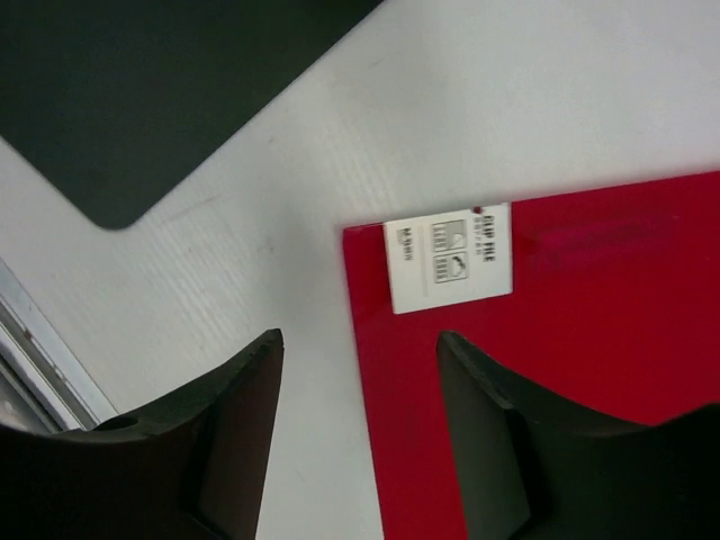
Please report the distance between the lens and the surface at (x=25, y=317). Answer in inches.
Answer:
8.6
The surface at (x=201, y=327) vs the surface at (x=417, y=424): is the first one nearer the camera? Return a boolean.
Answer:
true
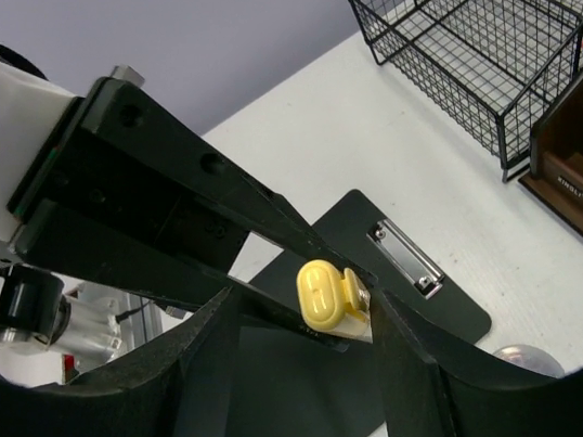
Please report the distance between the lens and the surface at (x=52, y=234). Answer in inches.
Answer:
5.7
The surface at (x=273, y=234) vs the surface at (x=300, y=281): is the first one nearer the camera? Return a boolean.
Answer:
false
